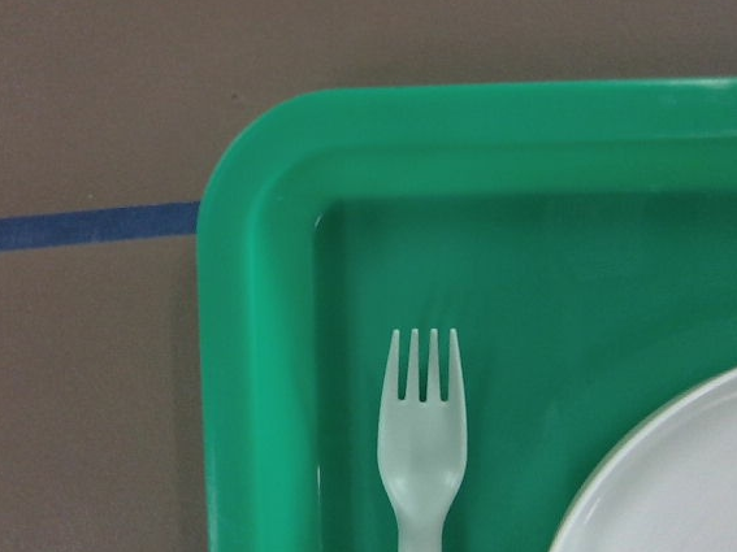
### Find the real distance, not the image one, between the small pale grey-white plastic fork near (423, 450) and the point at (73, 174).
about 0.133 meters

### I want to know how far the green plastic tray near (251, 392) is from the camera.
about 0.152 meters

### What's the camera depth reading for the point at (307, 70)?
about 0.179 meters

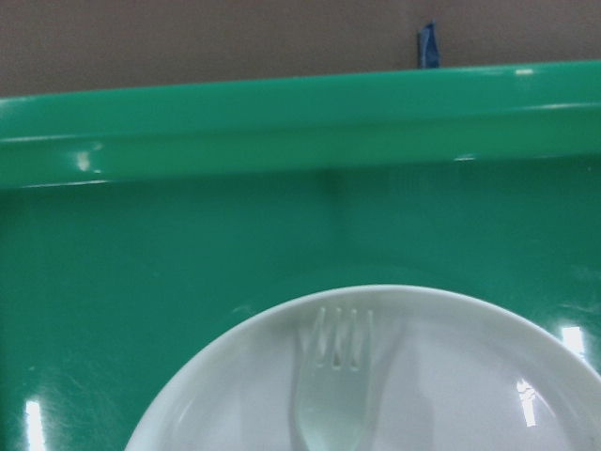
### Find the real distance, not the image one, between the fork near (336, 384) and the point at (488, 163).
about 0.095 meters

### I want to know how far the point at (475, 36) is from the camera.
about 0.157 meters

### What's the camera depth reading for the fork near (336, 384)?
about 0.153 meters

